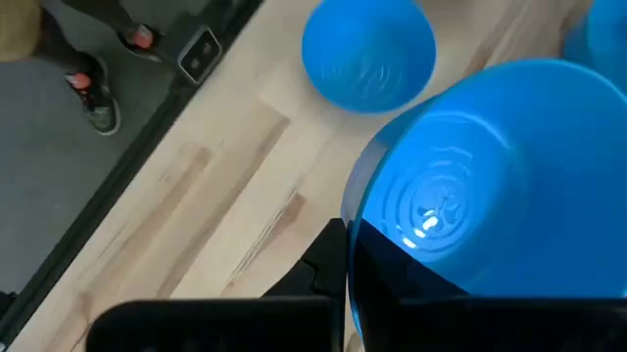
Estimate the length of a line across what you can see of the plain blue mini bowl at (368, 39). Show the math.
Actual span ≈ 11.9 cm
Edges: (302, 56), (435, 56)
Span in the image = 435 − 302 = 133 px
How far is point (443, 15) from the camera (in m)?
0.33
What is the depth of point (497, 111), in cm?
13.2
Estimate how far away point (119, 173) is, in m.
0.30
